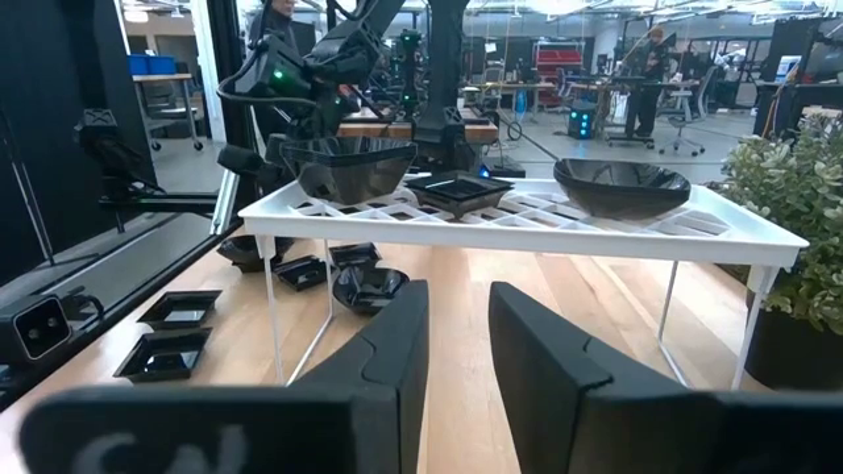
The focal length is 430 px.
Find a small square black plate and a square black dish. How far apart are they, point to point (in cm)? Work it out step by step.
Small square black plate: at (349, 256), depth ~ 56.1 cm
Square black dish: at (162, 360), depth ~ 37.0 cm
Offset across the image ~ 15.6 cm
Depth offset = 56.1 - 37.0 = 19.1 cm
Total distance = sqrt(offset across the image**2 + depth offset**2) = sqrt(15.6**2 + 19.1**2) = 24.7 cm
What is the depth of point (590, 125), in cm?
400.9
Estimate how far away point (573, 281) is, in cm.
52.1
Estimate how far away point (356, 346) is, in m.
0.07
